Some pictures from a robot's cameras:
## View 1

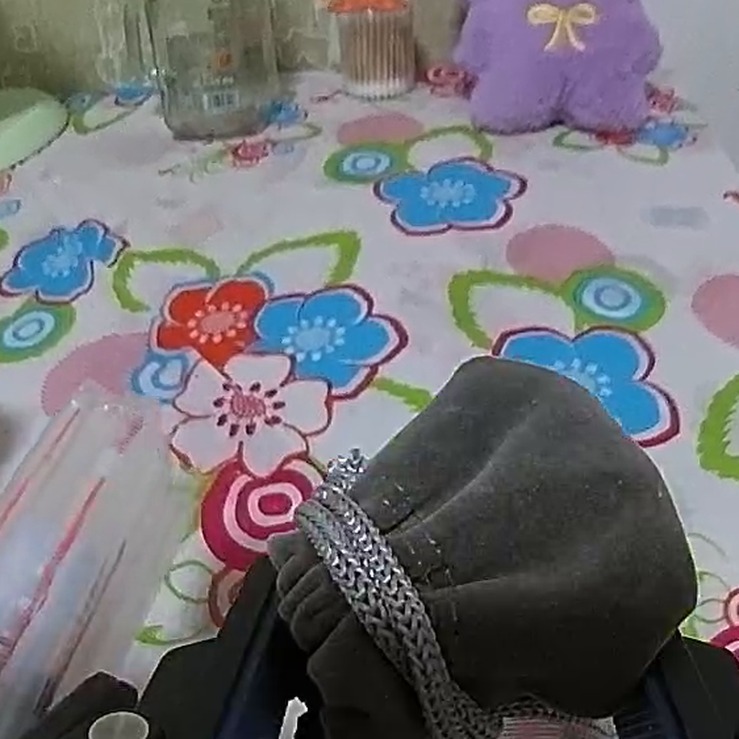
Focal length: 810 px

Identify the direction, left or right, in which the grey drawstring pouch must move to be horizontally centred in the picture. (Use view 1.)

Left

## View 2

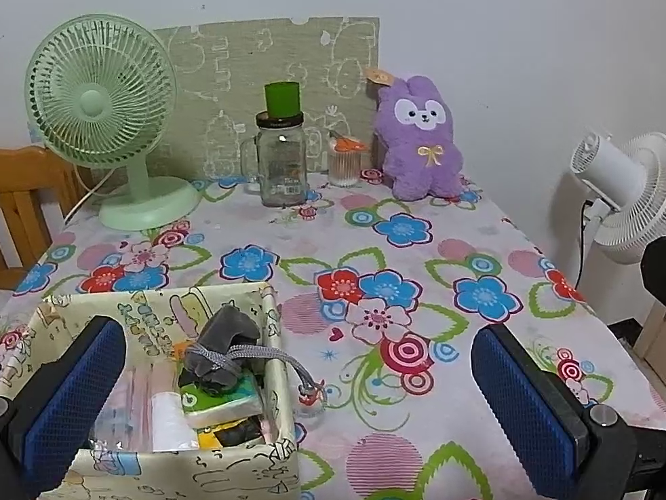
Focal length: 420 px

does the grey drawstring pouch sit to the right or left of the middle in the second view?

Left

